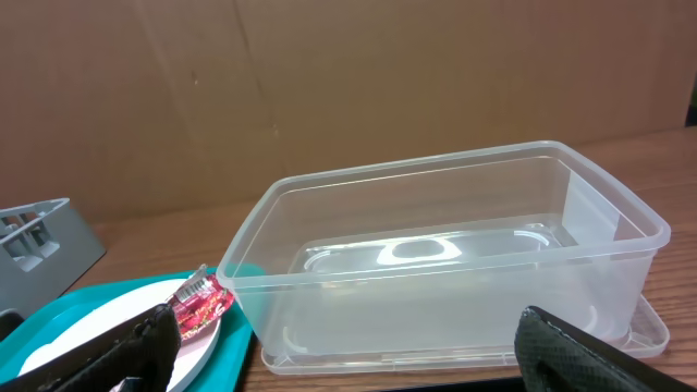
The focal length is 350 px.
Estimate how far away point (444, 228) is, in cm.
43.0
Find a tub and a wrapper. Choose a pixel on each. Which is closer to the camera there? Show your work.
Tub: pixel (436, 273), depth ≈ 24.2 cm
Wrapper: pixel (198, 305), depth ≈ 35.4 cm
Comparison: 24.2 < 35.4
Closer to the camera: tub
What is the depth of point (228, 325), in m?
0.369
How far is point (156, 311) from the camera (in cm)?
8.7
